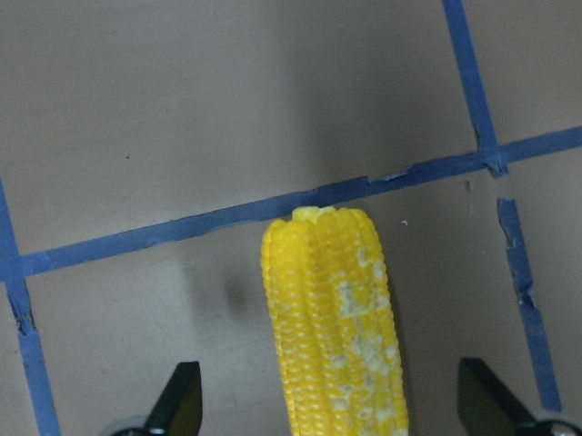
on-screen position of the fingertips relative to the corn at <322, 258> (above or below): below
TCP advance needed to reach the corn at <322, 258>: 0.7 cm
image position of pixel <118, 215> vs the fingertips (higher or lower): higher
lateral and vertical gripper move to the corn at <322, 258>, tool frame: left 0.1 cm / up 4.2 cm
